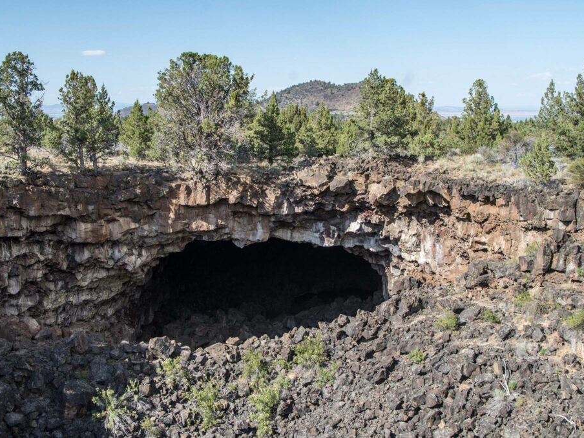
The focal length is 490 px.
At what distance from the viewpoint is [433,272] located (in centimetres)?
3015

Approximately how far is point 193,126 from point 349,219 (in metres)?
11.2

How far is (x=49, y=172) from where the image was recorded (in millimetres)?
27410

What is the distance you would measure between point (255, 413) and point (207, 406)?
2172 millimetres

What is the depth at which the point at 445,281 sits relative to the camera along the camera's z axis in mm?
29382

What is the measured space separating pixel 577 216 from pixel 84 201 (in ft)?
83.5

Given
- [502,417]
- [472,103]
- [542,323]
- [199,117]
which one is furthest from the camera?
[472,103]

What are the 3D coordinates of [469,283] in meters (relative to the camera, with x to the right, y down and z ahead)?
(9.71, 3.56, 27.32)

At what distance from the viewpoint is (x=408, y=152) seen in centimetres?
3331

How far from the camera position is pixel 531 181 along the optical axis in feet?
85.9

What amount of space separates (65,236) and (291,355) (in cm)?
1430

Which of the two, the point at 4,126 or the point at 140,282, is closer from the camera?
the point at 4,126

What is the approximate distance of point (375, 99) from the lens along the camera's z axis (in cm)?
3284

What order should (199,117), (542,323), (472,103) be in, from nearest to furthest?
(542,323), (199,117), (472,103)

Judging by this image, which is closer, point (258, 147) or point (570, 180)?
point (570, 180)

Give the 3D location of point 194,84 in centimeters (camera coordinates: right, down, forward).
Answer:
(-592, -815, 2963)

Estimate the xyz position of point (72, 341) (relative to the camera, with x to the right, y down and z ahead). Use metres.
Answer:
(-10.77, 6.01, 23.89)

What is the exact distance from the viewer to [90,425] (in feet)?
66.8

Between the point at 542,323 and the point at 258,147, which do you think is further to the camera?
the point at 258,147

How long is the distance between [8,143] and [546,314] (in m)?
28.1

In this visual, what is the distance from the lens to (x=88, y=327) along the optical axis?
29.2 meters

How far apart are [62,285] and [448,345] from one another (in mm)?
21408

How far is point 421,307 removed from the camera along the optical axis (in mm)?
27795
